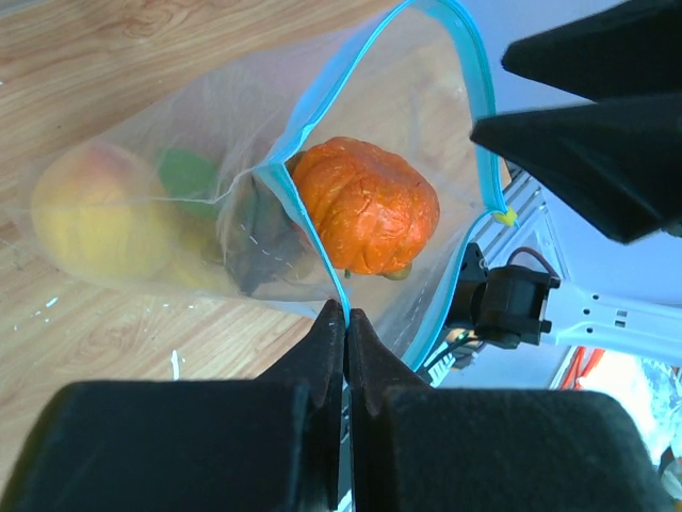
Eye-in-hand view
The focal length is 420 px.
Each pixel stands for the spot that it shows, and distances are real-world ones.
How far is it from the spot at (341, 366) over to the spot at (4, 332)?
30.7 centimetres
How far is it from the spot at (22, 76) over to the spot at (358, 76)?
31.2 centimetres
How far is it from the spot at (369, 138) over to the spot at (62, 61)?
29.6 centimetres
Tell me which of the spot at (358, 76) and the spot at (341, 366) is more distant from the lens.
the spot at (358, 76)
